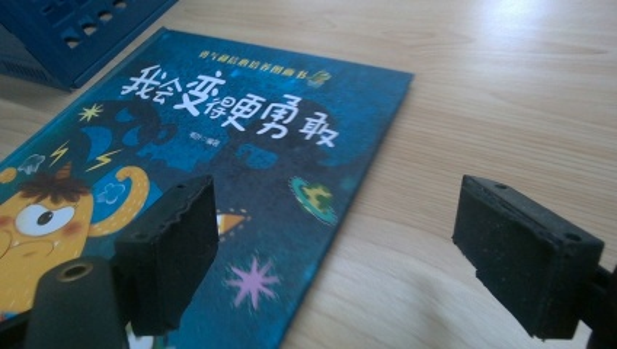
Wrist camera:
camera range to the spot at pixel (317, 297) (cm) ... 13.5
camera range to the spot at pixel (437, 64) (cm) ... 20.6
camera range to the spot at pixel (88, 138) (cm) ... 20.1
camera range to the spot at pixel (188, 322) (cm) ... 12.8
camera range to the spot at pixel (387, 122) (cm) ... 17.5
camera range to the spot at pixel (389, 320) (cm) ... 12.6
